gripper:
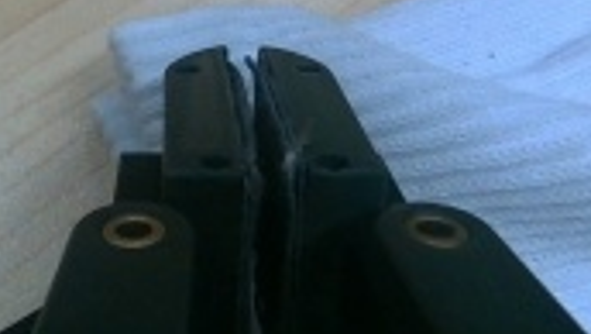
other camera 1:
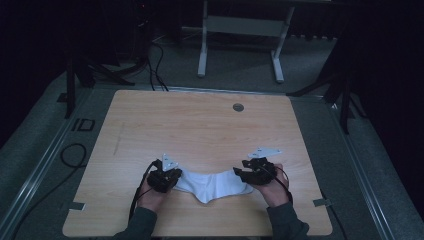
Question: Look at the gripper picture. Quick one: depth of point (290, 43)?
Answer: 11.8 cm

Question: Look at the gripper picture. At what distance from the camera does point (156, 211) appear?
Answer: 7.2 cm

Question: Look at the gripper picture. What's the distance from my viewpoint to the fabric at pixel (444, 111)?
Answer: 11.4 cm

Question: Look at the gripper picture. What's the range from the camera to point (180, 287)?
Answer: 6.3 cm

